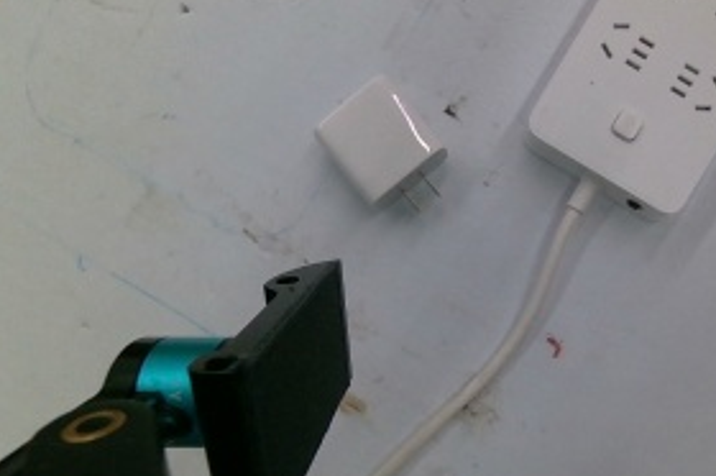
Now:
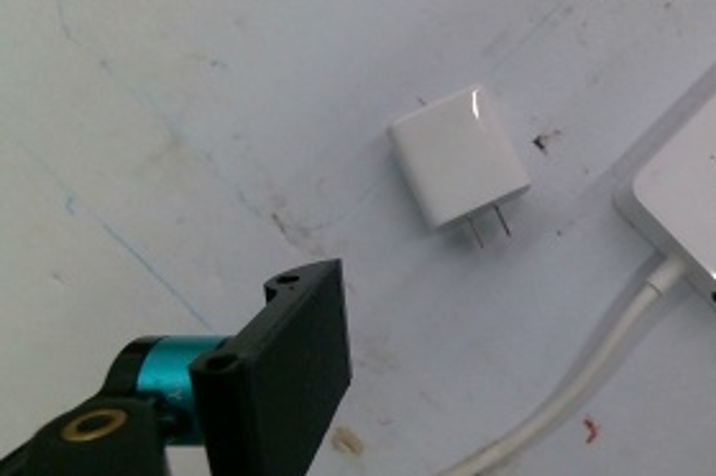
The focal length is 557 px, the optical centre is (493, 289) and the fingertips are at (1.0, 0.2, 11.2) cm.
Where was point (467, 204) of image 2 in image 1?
[395, 179]
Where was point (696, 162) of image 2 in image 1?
[580, 91]
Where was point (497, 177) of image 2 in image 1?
[415, 149]
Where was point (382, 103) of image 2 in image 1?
[308, 113]
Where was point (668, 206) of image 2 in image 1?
[565, 135]
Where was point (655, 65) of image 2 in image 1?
[534, 16]
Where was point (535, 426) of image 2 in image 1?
[505, 353]
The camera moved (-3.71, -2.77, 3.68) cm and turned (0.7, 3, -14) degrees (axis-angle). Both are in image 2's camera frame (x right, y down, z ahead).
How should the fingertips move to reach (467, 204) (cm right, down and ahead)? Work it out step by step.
In image 1: (395, 179)
Lens distortion: small
Without the rotation = (395, 179) rotated by (-0.7, -3, 14) degrees = (394, 161)
Shift in x = 394 - 467 = -73 px
Pixels from centre = 394 - 493 = -99 px
Depth = (focal length · move right - pixels from centre · move ahead) / shift = (557 · (-3.71) - (-99) · 3.68) / (-73) = (-2066.47 - (-364.32)) / (-73) = -1702.15 / (-73) = 23.3 cm
Right of the camera = (x - centre x) · depth / focal length = (467 - 493) · 23.3 / 557 = -1.1 cm
Down from the camera = (y - centre y) · depth / focal length = (204 - 289) · 23.3 / 557 = -3.6 cm
Offset = (right, down, depth) - fingertips = (-1.1, -3.6, 23.3) - (1.0, 0.2, 11.2) = (-2.1, -3.8, 12.1) cm
Would the fingertips close on that exact spot? no
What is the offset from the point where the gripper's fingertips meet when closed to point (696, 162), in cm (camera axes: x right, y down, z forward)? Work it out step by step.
In image 1: (580, 91)
Lens distortion: small
Without the rotation = (580, 91) rotated by (-0.7, -3, 14) degrees = (594, 123)
Shift in x = 594 - 696 = -102 px
Pixels from centre = 594 - 493 = 101 px
Depth = (focal length · move right - pixels from centre · move ahead) / shift = (557 · (-3.71) - 101 · 3.68) / (-102) = (-2066.47 - 371.68) / (-102) = -2438.15 / (-102) = 23.9 cm
Right of the camera = (x - centre x) · depth / focal length = (696 - 493) · 23.9 / 557 = 8.7 cm
Down from the camera = (y - centre y) · depth / focal length = (162 - 289) · 23.9 / 557 = -5.4 cm
Offset = (right, down, depth) - fingertips = (8.7, -5.4, 23.9) - (1.0, 0.2, 11.2) = (7.7, -5.6, 12.7) cm
Would the fingertips close on that exact spot? no
